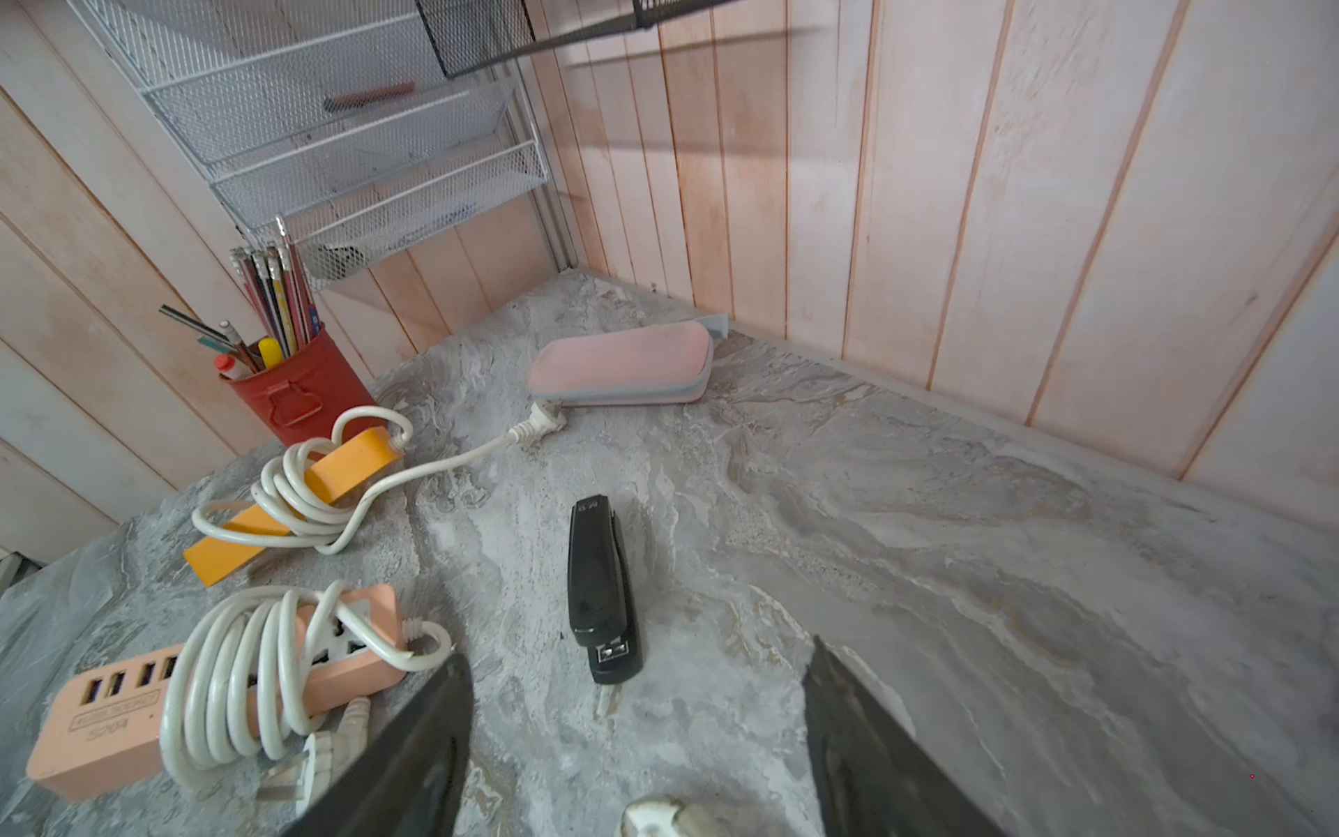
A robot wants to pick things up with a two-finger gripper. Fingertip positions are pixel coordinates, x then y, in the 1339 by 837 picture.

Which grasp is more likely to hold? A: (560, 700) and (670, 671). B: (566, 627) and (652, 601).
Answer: B

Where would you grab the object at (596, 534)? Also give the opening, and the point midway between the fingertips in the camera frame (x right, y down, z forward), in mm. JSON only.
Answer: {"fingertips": [[559, 591], [650, 564]], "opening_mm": 59, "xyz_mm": [-24, 95, 290]}

